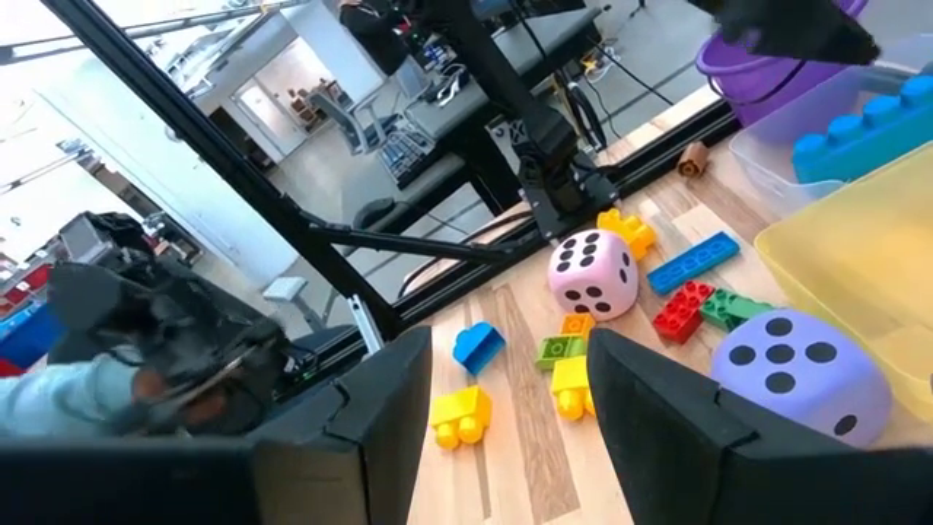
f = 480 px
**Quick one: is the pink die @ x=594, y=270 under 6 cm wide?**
No.

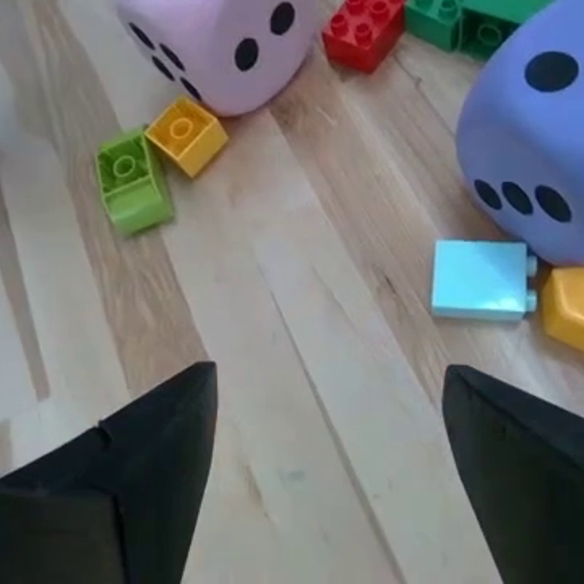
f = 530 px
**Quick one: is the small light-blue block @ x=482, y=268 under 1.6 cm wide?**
No.

